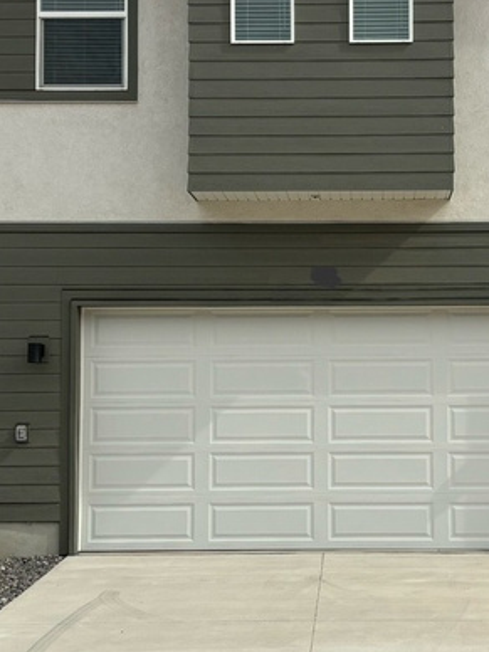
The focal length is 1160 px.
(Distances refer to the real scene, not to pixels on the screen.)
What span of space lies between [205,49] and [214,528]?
416 cm

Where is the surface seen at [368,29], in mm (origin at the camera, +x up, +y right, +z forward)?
(2533, 1064, 9919)

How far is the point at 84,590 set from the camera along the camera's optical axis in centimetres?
891

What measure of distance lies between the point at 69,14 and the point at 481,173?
3927mm

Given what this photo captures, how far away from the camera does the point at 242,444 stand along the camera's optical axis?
33.9 feet

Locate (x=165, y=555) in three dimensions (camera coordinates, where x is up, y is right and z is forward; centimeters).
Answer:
(-202, -69, 1029)

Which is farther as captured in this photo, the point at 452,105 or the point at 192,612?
the point at 452,105

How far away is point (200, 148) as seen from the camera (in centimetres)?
983

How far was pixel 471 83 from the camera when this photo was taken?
33.4 feet

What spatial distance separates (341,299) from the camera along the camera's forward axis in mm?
10250

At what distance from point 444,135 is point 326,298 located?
175 centimetres

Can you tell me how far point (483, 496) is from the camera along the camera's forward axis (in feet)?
33.3

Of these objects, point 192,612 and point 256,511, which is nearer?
point 192,612

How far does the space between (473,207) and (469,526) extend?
283 centimetres

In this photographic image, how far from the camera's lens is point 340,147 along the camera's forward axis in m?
9.78

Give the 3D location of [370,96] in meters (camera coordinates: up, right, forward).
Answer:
(1.94, 1.07, 9.81)

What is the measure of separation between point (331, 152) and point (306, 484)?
9.59 ft

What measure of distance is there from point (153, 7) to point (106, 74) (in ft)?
2.38

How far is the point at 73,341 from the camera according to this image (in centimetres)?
1044

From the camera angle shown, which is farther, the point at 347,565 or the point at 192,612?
the point at 347,565

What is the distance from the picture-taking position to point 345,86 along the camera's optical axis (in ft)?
32.3
